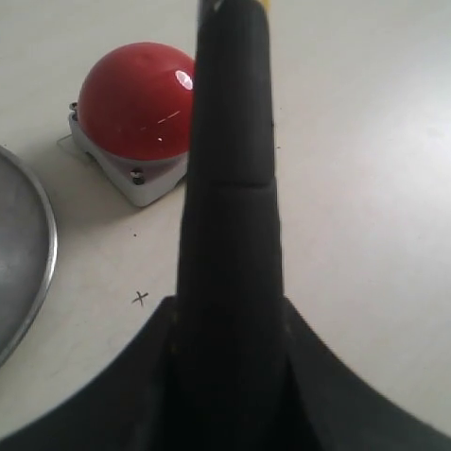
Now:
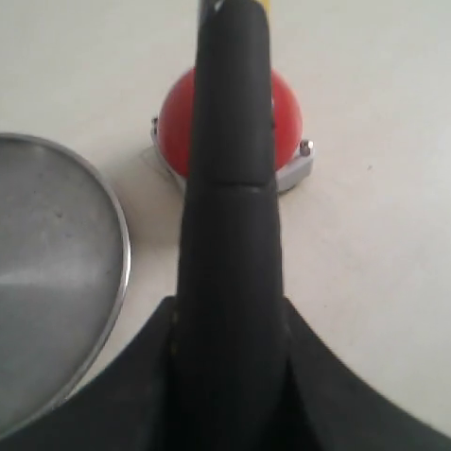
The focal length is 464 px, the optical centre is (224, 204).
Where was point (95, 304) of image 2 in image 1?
[20, 285]
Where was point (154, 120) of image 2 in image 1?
[73, 105]
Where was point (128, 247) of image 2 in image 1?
[52, 225]
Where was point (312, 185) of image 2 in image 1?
hidden
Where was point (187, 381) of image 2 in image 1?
on the gripper
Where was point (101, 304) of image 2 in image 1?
[26, 284]
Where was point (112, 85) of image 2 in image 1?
[24, 80]
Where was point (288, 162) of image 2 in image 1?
hidden
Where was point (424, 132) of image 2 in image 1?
[321, 119]
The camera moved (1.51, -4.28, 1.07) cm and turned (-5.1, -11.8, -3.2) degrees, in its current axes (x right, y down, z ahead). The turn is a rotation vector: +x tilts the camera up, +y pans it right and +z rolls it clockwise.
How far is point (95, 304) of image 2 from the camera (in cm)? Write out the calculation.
In image 1: (20, 285)
Lens distortion: small
Without the rotation = (20, 285) rotated by (5.1, 11.8, 3.2) degrees = (125, 231)
Disparity in y = 231 - 304 = -73 px
Pixels from centre = 231 - 204 = 27 px
Depth = (focal length * move down - pixels from centre * move ahead) / disparity = (464 * (-4.28) - 27 * 1.07) / (-73) = (-1985.92 - 28.89) / (-73) = -2014.81 / (-73) = 27.6 cm
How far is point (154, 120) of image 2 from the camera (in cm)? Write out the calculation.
In image 1: (73, 105)
Lens distortion: small
Without the rotation = (73, 105) rotated by (5.1, 11.8, 3.2) degrees = (178, 60)
Disparity in y = 60 - 120 = -60 px
Pixels from centre = 60 - 204 = -144 px
Depth = (focal length * move down - pixels from centre * move ahead) / disparity = (464 * (-4.28) - (-144) * 1.07) / (-60) = (-1985.92 - (-154.08)) / (-60) = -1831.84 / (-60) = 30.5 cm
